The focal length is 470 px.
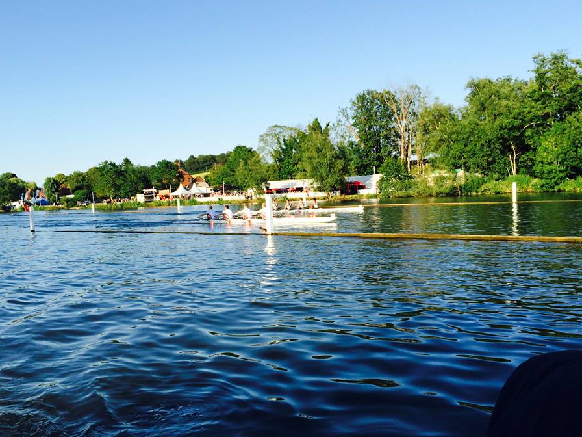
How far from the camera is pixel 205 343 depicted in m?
7.11

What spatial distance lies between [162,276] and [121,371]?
7.86 meters

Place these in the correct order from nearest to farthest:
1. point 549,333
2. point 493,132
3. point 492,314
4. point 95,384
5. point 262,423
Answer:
1. point 262,423
2. point 95,384
3. point 549,333
4. point 492,314
5. point 493,132

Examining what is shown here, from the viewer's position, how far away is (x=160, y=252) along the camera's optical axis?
20.0 metres

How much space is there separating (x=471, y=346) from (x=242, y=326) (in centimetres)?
362

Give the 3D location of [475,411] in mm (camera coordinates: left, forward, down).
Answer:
(-1753, 4464, 1840)

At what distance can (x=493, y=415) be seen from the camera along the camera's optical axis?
113cm

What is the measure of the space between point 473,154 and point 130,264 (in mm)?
60859

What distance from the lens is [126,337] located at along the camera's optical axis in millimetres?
7608

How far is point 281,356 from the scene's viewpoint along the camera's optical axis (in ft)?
20.9

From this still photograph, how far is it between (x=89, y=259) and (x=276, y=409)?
16071 mm

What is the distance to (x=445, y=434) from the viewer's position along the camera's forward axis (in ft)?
13.4

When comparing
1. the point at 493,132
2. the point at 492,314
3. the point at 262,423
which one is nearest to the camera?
the point at 262,423

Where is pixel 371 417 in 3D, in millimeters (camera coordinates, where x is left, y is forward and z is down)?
(-774, 4505, 1901)

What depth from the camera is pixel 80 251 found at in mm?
22254

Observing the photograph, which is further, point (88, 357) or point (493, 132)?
point (493, 132)

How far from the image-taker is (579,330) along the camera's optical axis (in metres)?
6.76

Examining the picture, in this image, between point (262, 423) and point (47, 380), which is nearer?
point (262, 423)

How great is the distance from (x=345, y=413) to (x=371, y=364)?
138 centimetres

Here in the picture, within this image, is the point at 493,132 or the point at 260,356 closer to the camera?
the point at 260,356

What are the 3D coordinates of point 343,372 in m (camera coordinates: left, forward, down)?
(-0.64, 5.66, 1.86)

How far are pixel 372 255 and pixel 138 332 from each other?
9551mm

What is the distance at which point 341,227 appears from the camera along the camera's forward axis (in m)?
28.7
